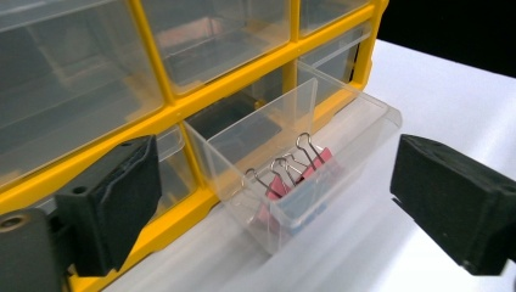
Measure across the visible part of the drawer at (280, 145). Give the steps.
Actual size ≈ 13.5 cm
Edges: (220, 197), (350, 87)
Size in the image = √((350 − 220)² + (197 − 87)²) = 170 px
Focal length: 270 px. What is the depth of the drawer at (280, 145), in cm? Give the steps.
Depth = focal length × actual size ÷ size in the image = 270 × 13.5 ÷ 170 = 21.4 cm
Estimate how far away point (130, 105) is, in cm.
15.6
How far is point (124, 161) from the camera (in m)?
0.075
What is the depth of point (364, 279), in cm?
20.4
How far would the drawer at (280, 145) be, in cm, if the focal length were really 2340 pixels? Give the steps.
Depth = focal length × actual size ÷ size in the image = 2340 × 13.5 ÷ 170 = 185.8 cm
